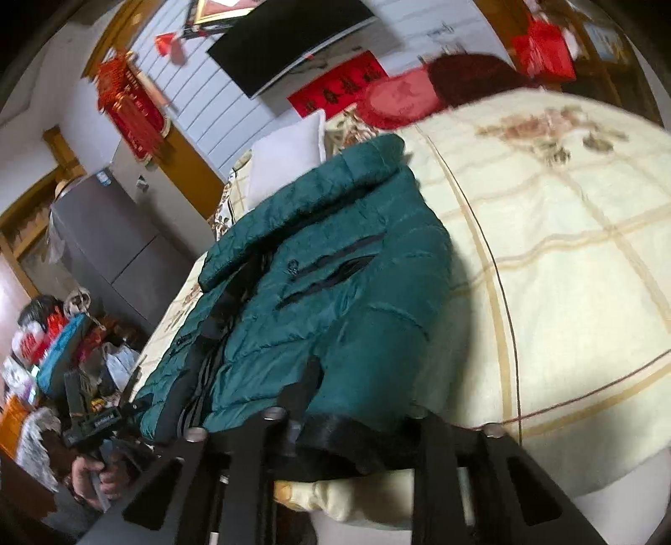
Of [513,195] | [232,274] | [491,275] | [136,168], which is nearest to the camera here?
[491,275]

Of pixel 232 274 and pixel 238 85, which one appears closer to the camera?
pixel 232 274

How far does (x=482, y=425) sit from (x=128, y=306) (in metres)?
1.650

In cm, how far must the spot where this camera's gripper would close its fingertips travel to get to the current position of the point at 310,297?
8.2

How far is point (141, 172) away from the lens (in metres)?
1.373

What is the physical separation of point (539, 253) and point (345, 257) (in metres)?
0.153

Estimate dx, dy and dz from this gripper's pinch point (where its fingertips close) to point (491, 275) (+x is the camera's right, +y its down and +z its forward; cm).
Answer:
(9.4, -5.1, 1.2)

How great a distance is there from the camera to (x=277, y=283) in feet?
0.869

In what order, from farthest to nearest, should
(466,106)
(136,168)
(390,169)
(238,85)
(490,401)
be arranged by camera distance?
(136,168)
(238,85)
(466,106)
(390,169)
(490,401)

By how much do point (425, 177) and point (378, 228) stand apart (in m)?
0.155

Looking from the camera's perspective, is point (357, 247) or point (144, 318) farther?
point (144, 318)

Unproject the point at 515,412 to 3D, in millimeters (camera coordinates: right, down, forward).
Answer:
(75, 48, 82)

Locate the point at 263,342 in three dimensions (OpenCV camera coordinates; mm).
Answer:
(-56, 34, 190)

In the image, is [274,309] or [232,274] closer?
[274,309]

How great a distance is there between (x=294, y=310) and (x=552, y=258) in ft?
0.609

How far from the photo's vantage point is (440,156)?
1.092 feet

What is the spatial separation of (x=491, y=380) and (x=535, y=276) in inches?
2.72

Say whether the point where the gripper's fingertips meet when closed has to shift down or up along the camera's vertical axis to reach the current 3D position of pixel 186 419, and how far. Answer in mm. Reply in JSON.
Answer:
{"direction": "down", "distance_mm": 71}

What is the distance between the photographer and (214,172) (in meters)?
1.336

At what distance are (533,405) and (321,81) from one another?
140.4 centimetres

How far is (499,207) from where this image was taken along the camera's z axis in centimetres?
17.8

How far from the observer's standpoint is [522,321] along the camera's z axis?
108mm

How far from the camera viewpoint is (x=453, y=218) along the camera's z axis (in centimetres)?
20.6

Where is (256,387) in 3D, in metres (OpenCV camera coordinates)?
(-0.053, 0.058, 0.156)

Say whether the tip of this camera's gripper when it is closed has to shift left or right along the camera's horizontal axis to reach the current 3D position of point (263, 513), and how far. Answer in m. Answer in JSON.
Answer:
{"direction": "left", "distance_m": 0.018}

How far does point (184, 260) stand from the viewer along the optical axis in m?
1.597

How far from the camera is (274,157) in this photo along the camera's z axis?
36.49 inches
